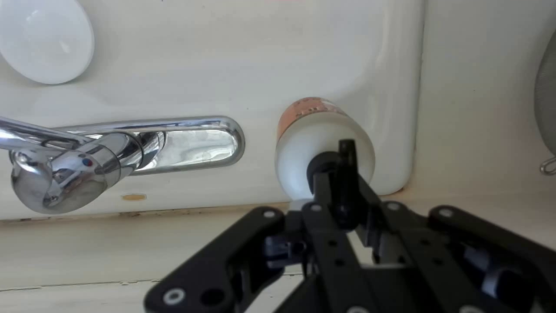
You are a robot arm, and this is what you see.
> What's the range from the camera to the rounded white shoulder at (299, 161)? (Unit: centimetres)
I'd estimate 19.3 cm.
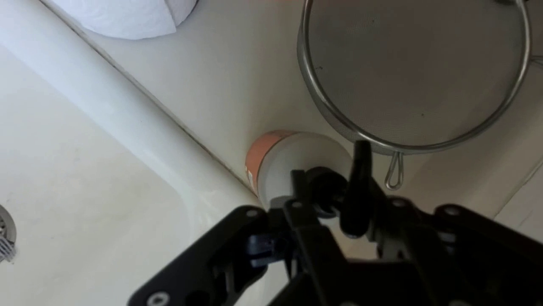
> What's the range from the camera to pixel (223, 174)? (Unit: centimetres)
I'd estimate 30.4 cm.
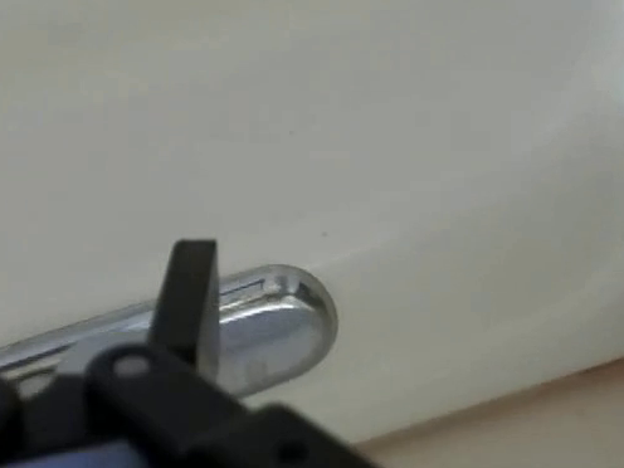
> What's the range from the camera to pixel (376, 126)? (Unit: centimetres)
I'd estimate 56.1 cm.
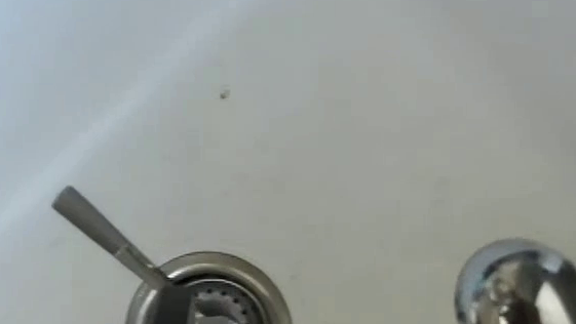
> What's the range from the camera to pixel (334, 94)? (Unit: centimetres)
I'd estimate 50.6 cm.
